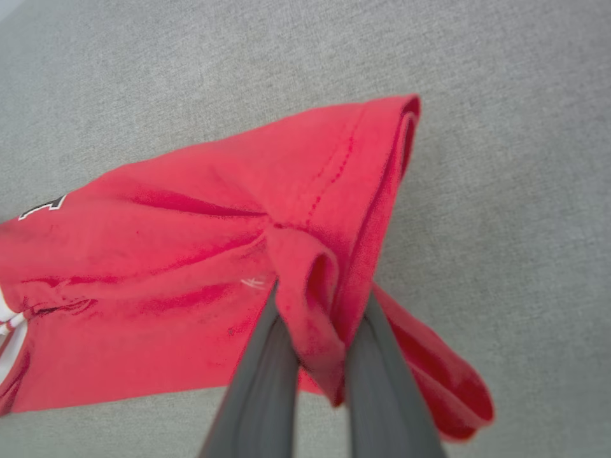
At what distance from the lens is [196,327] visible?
184 millimetres

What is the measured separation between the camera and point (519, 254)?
5.62 inches

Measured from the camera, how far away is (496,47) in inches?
5.99

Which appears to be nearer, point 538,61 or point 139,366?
point 538,61

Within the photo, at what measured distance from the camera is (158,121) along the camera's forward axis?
217mm

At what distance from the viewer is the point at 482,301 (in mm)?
147

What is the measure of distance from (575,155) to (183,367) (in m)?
0.240

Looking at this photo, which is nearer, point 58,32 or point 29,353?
point 29,353

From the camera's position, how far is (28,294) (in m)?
0.219

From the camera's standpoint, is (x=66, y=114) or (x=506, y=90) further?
(x=66, y=114)

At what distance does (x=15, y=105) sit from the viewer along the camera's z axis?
0.950 ft

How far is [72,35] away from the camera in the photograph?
275 millimetres

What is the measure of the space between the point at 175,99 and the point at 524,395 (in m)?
0.265

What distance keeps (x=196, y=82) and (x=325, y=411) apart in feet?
0.721

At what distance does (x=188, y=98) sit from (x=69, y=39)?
0.558 ft

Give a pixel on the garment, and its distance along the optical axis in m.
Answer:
(152, 274), 0.181 m

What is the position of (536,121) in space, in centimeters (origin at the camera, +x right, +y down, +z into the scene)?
(11.1, -5.2, 14.3)

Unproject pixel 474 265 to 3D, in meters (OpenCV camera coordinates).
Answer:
(0.082, 0.018, 0.149)
